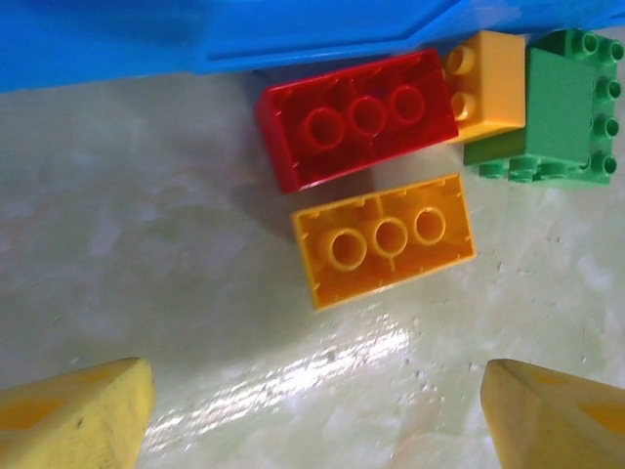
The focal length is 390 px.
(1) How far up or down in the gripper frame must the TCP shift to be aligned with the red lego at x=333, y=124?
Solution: 4.3 centimetres up.
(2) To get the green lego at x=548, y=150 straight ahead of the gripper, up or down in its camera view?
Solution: Up.
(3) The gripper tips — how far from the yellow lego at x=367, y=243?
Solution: 4.6 centimetres.
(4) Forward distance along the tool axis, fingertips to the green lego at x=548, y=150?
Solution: 6.9 centimetres.
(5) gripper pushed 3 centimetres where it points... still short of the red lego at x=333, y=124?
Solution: Yes.
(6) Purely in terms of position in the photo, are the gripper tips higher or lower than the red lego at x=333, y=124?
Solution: Lower.
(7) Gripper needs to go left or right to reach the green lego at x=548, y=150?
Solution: Right.
